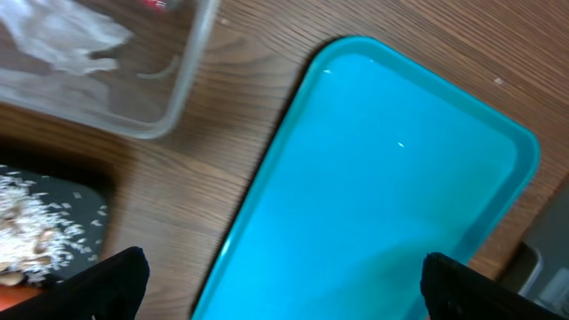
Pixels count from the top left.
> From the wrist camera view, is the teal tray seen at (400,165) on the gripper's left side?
no
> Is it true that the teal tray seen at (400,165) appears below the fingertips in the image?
no
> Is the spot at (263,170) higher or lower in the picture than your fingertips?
higher
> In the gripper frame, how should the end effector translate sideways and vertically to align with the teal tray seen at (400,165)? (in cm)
12.8 cm right / 7.5 cm down
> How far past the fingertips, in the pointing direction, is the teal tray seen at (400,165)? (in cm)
~21.6 cm
